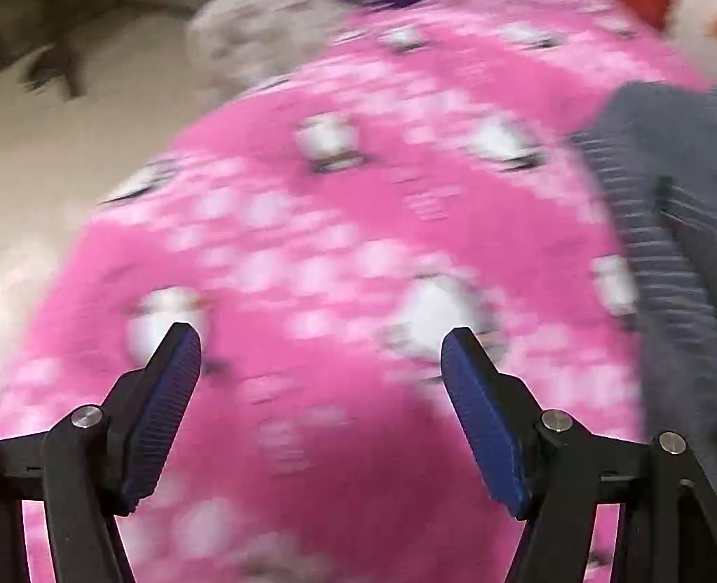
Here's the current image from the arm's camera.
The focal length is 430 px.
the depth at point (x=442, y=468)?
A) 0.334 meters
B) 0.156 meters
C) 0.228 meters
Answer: B
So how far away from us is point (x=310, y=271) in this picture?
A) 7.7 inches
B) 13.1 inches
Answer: A
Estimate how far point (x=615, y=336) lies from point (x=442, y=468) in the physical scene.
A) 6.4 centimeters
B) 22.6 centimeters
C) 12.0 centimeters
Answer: C
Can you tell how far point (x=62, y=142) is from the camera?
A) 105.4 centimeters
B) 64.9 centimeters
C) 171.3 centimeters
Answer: A
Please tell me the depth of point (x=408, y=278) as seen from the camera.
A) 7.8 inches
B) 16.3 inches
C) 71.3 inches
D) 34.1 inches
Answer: A
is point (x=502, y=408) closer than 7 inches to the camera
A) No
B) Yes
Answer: B
